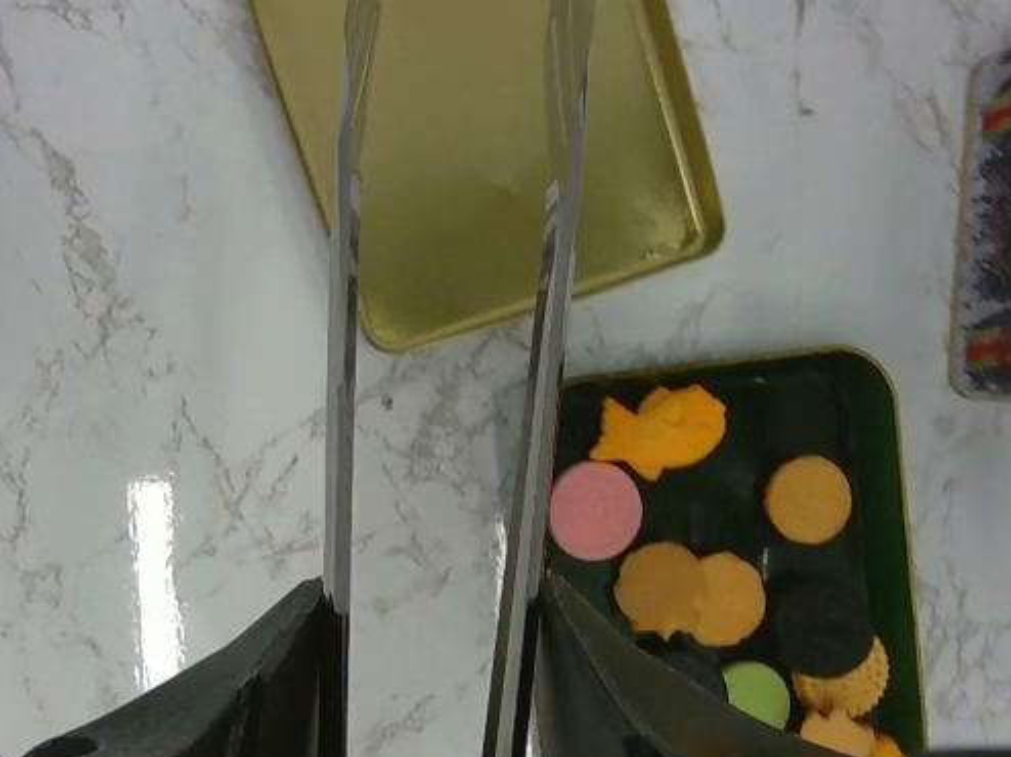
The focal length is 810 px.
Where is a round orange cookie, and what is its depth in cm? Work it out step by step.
Pixel: (809, 500)
Edge pixels: (808, 457), (808, 543)
Size in the image = 543 - 457 = 86 px
Actual size ≈ 4.1 cm
Depth = focal length · actual size / size in the image = 810 · 4.1 / 86 = 38.6 cm
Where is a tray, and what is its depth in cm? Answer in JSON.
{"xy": [455, 152], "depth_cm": 35.1}
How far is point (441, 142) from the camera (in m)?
0.349
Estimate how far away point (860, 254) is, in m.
0.389
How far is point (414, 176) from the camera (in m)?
0.348
